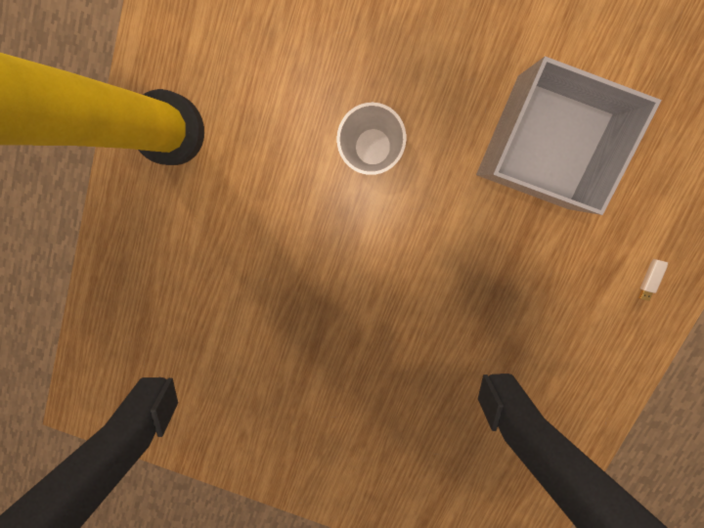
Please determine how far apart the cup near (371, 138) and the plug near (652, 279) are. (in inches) About 15.6 in, straight-line.
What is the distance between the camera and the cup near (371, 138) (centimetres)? About 48.5 cm.
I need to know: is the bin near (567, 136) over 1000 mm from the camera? No.
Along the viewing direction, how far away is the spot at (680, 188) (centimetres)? Its depth is about 47.7 cm.
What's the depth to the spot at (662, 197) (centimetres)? Close to 48.0 cm.
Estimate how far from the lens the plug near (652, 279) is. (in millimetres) Approximately 492 mm.
